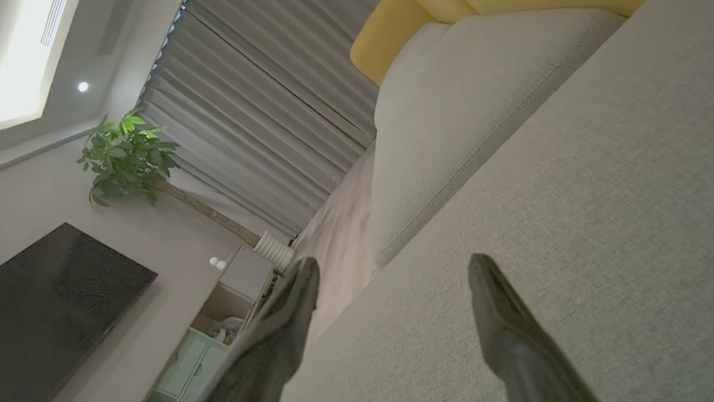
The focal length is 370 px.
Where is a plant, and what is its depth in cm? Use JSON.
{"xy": [125, 156], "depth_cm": 298.9}
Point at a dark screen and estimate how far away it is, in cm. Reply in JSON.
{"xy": [20, 314], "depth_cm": 202.5}
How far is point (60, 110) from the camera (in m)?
3.145
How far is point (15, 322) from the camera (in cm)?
198.3
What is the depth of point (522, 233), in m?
0.276
